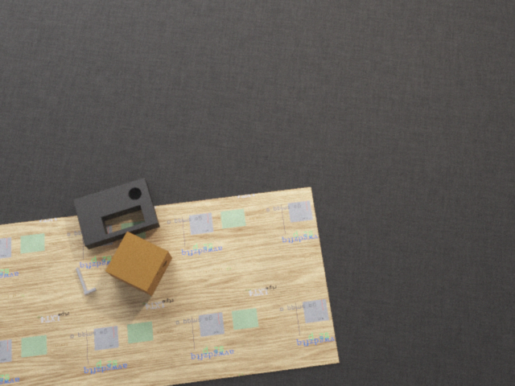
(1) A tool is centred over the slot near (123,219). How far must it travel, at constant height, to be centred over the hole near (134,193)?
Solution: 0.05 meters
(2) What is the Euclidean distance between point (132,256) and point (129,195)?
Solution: 0.12 meters
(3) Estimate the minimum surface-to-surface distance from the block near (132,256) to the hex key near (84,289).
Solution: 0.03 meters
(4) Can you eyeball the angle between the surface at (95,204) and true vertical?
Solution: 90 deg
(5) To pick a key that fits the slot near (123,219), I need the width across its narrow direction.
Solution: 0.03 meters
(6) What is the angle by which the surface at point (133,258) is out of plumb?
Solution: 90 deg
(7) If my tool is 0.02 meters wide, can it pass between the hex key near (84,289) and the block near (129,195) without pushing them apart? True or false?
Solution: True
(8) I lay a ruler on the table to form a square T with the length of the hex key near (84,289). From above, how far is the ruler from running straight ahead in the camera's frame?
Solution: 65 deg
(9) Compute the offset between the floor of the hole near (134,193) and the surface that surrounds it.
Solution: 0.02 meters
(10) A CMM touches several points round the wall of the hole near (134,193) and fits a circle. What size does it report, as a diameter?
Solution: 0.02 meters
